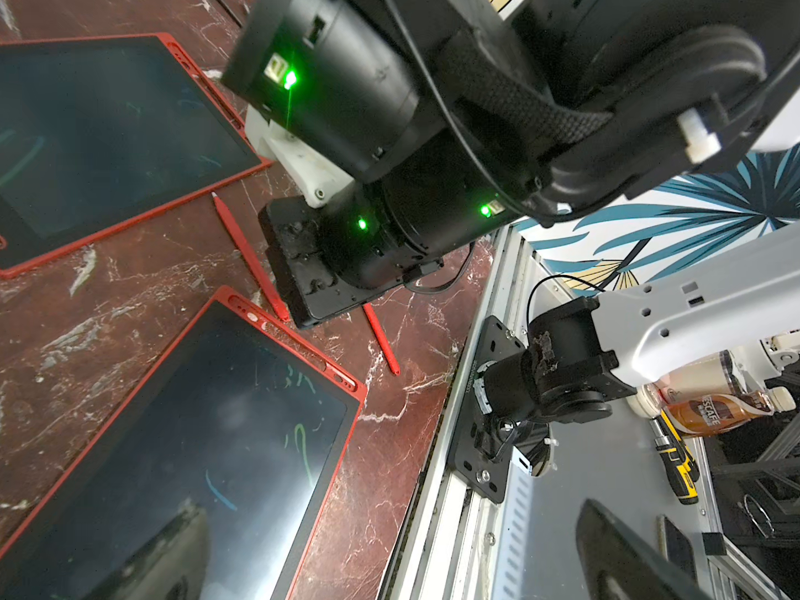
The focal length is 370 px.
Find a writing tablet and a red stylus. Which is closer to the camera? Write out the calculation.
Writing tablet: at (45, 143), depth ≈ 24.9 cm
Red stylus: at (240, 240), depth ≈ 31.1 cm
Depths: 24.9 < 31.1
Closer to the camera: writing tablet
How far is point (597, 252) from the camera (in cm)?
60.8
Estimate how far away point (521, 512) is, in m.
0.381
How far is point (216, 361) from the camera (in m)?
0.261
